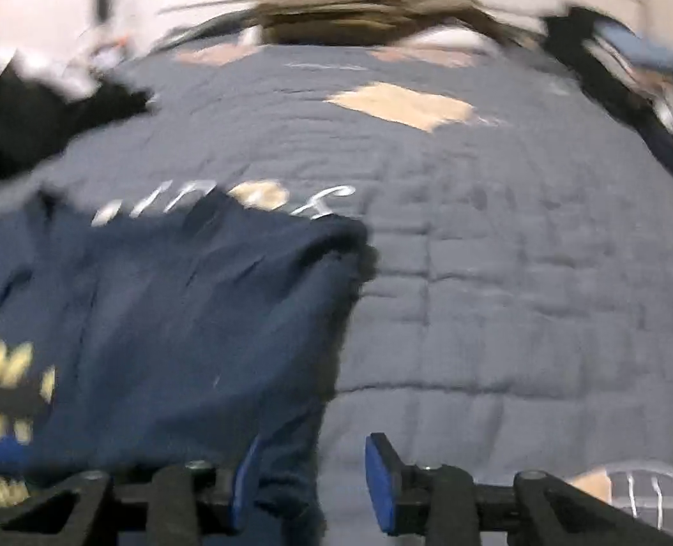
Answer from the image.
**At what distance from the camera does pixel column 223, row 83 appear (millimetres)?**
843 millimetres.

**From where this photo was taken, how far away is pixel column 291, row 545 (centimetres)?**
15.9 centimetres.

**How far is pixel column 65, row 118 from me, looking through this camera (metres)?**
0.598 metres.

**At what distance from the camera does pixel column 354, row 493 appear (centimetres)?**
19.0 centimetres.

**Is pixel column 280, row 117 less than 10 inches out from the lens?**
Nope.

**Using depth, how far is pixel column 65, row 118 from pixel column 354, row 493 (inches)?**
26.2 inches.

